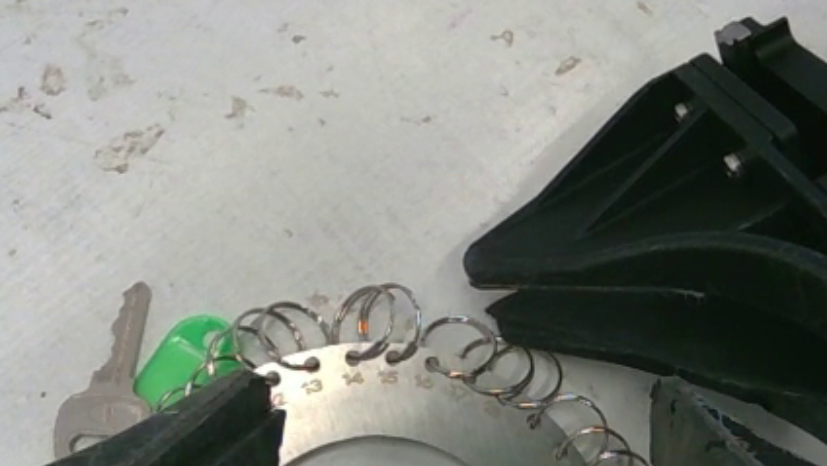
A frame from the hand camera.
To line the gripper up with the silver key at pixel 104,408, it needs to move 10.0 centimetres left.
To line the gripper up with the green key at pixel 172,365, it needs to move 8.4 centimetres left.
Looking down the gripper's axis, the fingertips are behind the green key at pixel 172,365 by 5.1 centimetres.
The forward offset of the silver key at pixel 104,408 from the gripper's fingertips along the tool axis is 3.8 centimetres.
